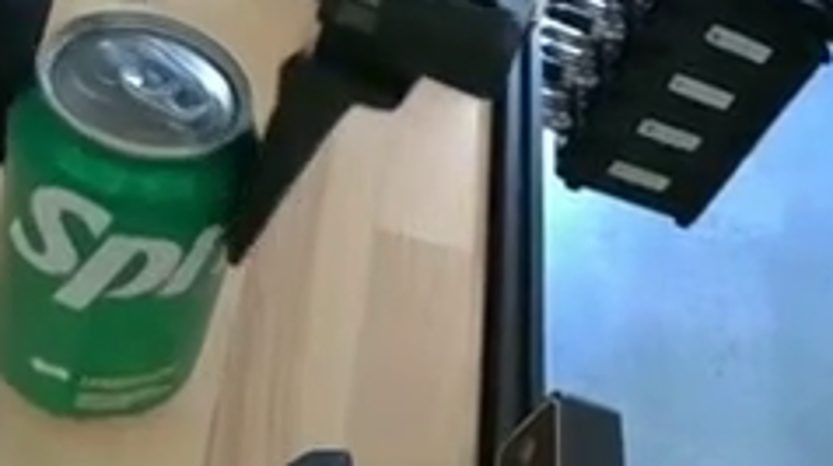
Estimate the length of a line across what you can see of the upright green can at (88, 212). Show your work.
Real size ≈ 5.8 cm
Edges: (1, 202), (223, 229)
Size in pixels = √((223 − 1)² + (229 − 202)²) = 224 px
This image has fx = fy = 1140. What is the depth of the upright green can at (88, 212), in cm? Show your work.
Distance from the camera = focal length × real size / size in pixels = 1140 × 5.8 / 224 = 29.5 cm
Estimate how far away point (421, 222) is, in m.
0.486
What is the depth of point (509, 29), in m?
0.265
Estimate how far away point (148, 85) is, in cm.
29.5
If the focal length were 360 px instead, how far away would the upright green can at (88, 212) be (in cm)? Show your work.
Distance from the camera = focal length × real size / size in pixels = 360 × 5.8 / 224 = 9.3 cm
